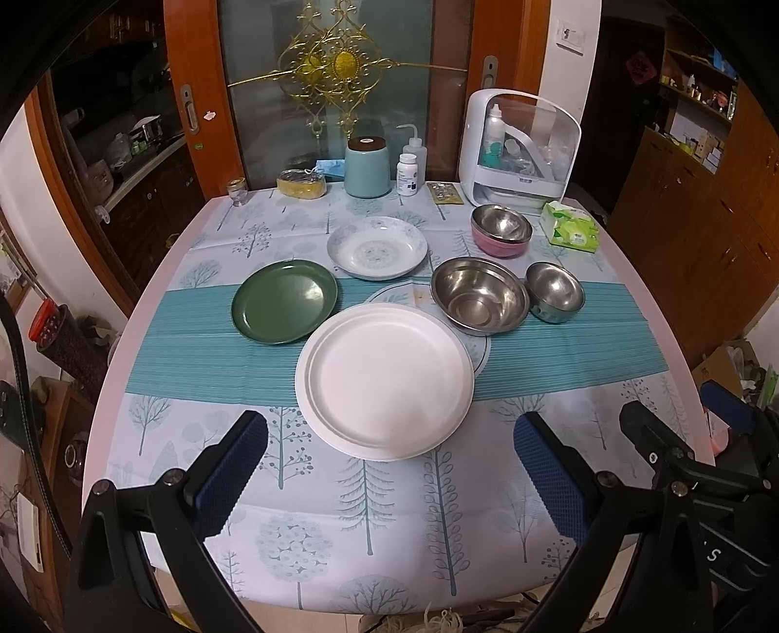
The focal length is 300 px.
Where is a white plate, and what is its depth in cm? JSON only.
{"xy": [382, 377], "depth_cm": 39.0}
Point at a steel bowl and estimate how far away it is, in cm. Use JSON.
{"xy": [555, 293], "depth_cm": 44.6}
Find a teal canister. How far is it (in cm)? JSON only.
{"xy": [366, 178], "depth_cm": 62.6}
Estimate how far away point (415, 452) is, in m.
0.31
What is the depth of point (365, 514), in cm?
28.5
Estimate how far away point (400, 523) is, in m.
0.28
